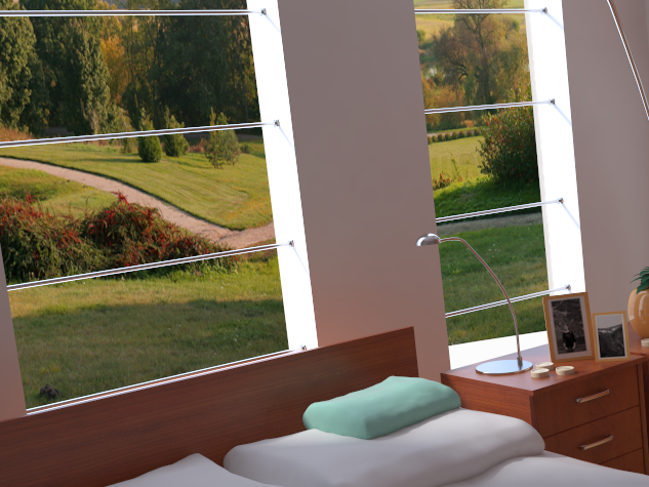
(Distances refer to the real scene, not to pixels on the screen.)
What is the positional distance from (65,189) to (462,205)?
2.22 m

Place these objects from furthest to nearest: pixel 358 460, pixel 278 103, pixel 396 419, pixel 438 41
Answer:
pixel 438 41 → pixel 278 103 → pixel 396 419 → pixel 358 460

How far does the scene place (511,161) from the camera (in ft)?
17.4

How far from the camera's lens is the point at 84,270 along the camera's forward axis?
4.54 m

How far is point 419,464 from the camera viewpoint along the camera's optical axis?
6.59 feet

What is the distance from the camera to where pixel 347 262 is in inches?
113

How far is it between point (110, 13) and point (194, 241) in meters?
2.34

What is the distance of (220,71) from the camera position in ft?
15.9

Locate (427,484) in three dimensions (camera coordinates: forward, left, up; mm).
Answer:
(1987, -227, -532)

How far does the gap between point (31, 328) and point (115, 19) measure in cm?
159

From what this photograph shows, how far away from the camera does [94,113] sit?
4.56 metres

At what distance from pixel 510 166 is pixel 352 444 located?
3.47 meters

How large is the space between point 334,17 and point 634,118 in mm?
1400

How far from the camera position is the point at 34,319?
174 inches

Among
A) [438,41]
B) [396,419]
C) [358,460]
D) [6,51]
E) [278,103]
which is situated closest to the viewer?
[358,460]

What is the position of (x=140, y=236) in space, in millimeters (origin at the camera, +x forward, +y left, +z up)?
(4676, 941, 36)

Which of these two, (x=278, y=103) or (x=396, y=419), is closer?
(x=396, y=419)

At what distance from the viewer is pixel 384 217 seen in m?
2.94

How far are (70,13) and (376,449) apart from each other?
1425mm

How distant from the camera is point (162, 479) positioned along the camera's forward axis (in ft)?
6.73

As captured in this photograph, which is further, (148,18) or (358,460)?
(148,18)

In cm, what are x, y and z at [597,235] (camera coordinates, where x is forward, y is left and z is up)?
(346, -104, 3)

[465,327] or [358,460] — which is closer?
[358,460]
